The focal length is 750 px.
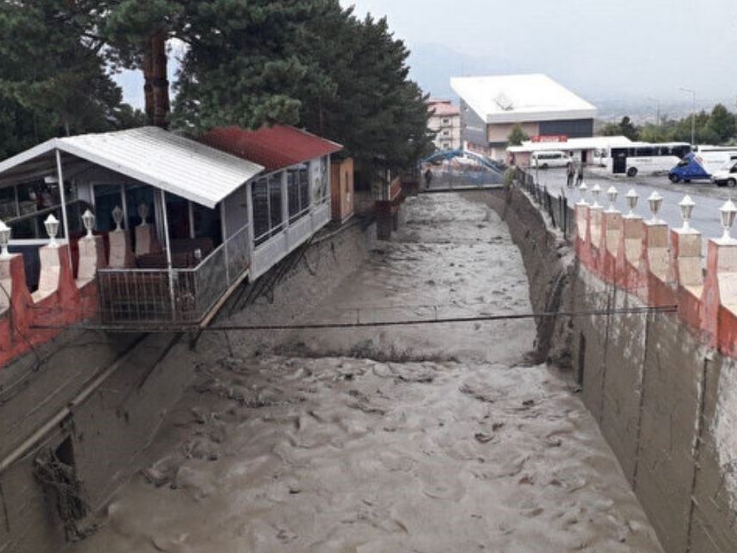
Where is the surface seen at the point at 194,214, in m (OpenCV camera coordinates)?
(-3.65, -1.30, 15.69)

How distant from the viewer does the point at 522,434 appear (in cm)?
1381

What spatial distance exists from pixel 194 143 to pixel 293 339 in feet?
20.8

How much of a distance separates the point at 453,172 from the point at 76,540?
5253 cm

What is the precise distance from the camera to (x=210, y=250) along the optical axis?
15.0 meters

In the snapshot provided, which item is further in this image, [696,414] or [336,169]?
[336,169]

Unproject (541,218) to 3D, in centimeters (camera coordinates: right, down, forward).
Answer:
(613, -208, 2710)

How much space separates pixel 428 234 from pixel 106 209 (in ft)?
89.3

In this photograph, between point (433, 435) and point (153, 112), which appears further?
point (153, 112)

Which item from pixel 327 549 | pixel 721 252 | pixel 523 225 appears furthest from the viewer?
pixel 523 225

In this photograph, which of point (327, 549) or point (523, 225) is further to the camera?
point (523, 225)

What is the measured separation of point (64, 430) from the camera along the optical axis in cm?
1048

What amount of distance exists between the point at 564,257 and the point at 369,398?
6854mm

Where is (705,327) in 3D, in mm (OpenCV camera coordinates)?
(4012, 613, 9164)

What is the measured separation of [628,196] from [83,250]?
9250mm

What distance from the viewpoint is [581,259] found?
16.8 meters

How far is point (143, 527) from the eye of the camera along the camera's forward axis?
10.8 metres

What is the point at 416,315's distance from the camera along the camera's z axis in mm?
22531

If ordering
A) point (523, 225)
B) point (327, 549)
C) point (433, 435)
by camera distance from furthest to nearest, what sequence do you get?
1. point (523, 225)
2. point (433, 435)
3. point (327, 549)

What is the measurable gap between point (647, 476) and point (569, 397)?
4487 mm

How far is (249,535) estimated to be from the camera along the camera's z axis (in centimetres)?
1068

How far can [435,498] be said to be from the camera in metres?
11.7

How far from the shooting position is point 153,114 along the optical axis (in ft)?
64.1
